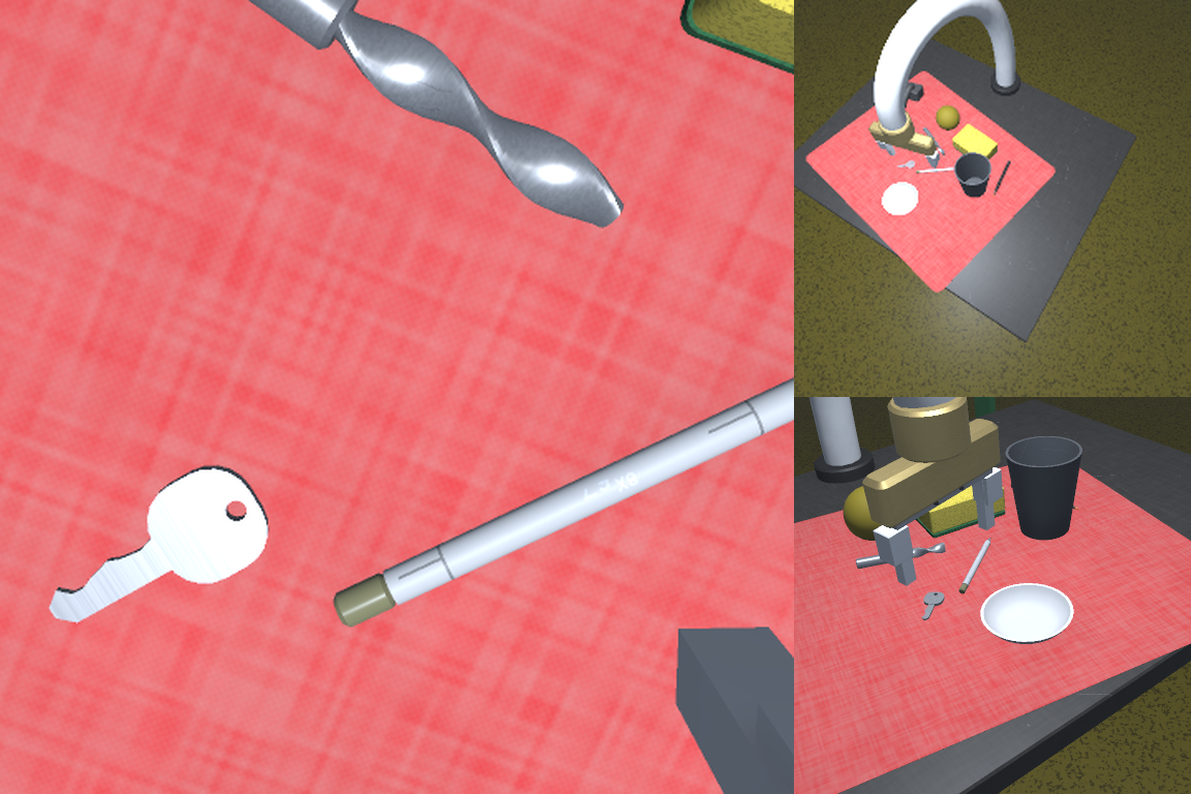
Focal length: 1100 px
1. So how far is the pen at 591,493 from the key at 179,542 in cm? Say it as you would aloud.
Eight centimetres
2. Let me know the depth of the key at 179,542. (Unit: cm) Say it as you would aloud.
Twenty-one centimetres
3. So how far away from us is the pen at 591,493 in this picture in cm? Say it as you would aloud.
Twenty centimetres
4. Depth of the point at 427,15 from the viewer in cm? Say it as you would aloud.
Nineteen centimetres
5. Distance of the point at 607,347 from the lens in cm? Say it as you would aloud.
Twenty-one centimetres
6. Estimate the camera's range to the point at 317,624. (Unit: cm) Say it as you would aloud.
Twenty-one centimetres
7. Given 40 centimetres, is the point at 457,598 nearer the camera than that? True or false?
True
